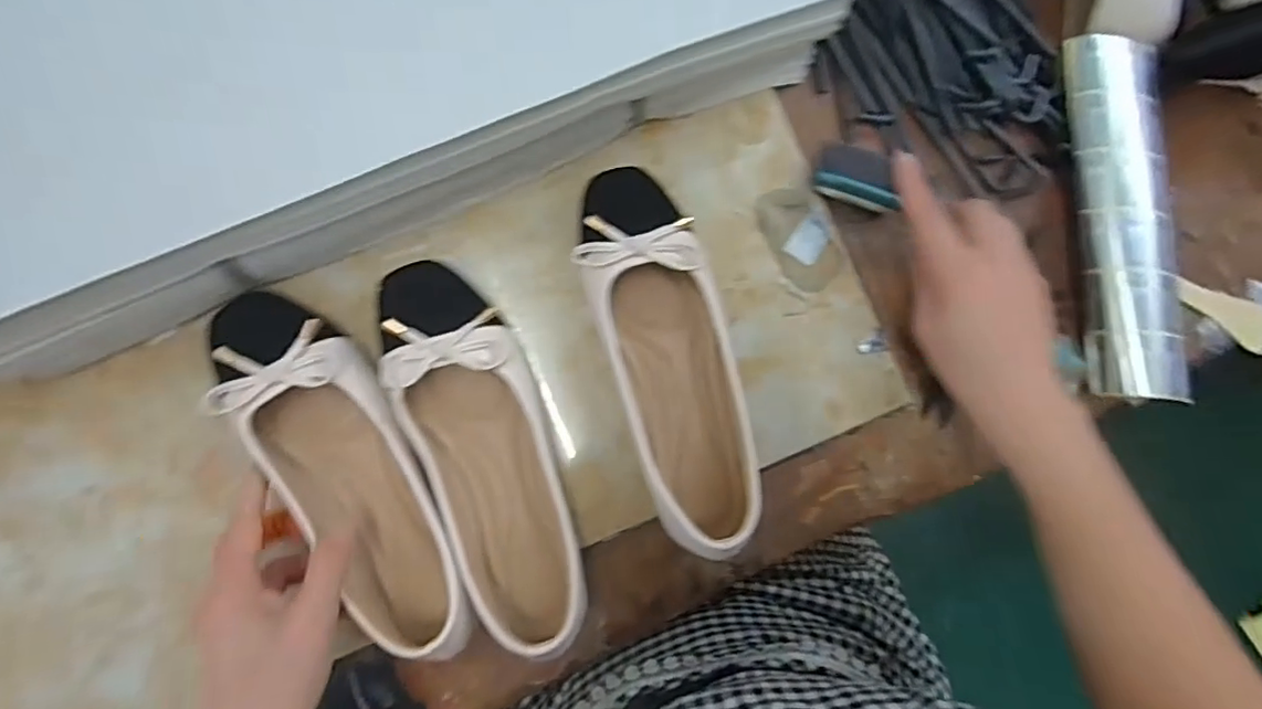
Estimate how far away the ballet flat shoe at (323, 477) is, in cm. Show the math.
Edges: (230, 300), (464, 644)
True size across the view ≈ 25.0 cm
Apparent size = √((464 − 230)² + (644 − 300)²) = 416 px
Focal length ≈ 640 px
Distance = focal length × true size / apparent size = 640 × 25.0 / 416 = 38.5 cm
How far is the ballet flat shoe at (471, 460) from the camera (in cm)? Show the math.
Edges: (406, 264), (566, 648)
True size across the view ≈ 25.0 cm
Apparent size = √((566 − 406)² + (648 − 264)²) = 416 px
Distance = focal length × true size / apparent size = 640 × 25.0 / 416 = 38.5 cm
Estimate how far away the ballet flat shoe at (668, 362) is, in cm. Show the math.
Edges: (609, 169), (735, 555)
True size across the view ≈ 25.2 cm
Apparent size = √((735 − 609)² + (555 − 169)²) = 406 px
Distance = focal length × true size / apparent size = 640 × 25.2 / 406 = 39.7 cm
